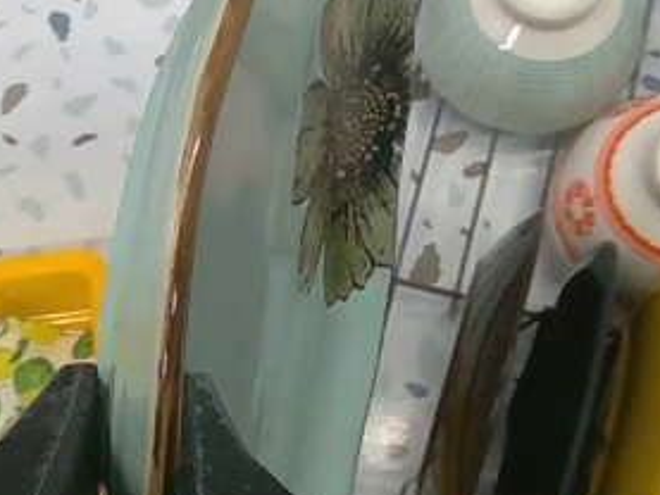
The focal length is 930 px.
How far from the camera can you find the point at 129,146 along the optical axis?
1.689 ft

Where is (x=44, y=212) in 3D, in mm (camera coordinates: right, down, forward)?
(-160, -19, 505)

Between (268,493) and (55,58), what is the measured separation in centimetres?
48.7

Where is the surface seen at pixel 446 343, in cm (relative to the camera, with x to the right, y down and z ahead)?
(5.7, 4.8, 48.0)

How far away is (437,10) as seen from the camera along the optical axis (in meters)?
0.476

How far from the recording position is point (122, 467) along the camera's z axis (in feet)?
0.358

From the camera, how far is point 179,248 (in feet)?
0.340

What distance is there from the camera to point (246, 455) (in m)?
0.102

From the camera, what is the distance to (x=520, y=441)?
14.26 inches

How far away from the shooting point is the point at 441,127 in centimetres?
51.3

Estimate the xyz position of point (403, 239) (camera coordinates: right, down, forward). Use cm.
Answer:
(3.7, -0.4, 49.3)

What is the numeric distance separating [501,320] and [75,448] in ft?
0.789

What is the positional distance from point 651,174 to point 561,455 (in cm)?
14.9

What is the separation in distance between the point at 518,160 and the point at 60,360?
0.260m

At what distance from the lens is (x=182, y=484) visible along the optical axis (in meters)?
0.096

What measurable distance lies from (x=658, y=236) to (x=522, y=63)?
101 mm

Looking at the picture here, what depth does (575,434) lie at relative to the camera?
32.5cm
